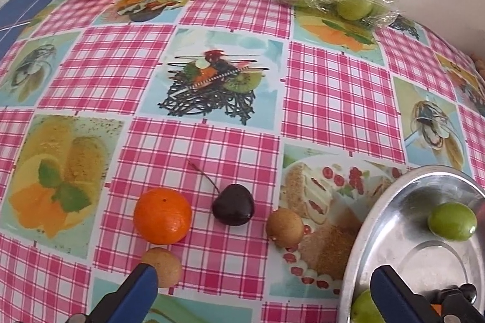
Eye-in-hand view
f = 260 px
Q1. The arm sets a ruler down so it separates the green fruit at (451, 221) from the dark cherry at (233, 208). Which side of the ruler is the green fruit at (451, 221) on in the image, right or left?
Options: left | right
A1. right

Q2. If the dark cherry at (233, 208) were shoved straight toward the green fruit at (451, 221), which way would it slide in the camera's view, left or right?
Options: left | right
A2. right

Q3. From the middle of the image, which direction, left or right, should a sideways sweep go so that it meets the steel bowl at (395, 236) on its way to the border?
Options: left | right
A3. right

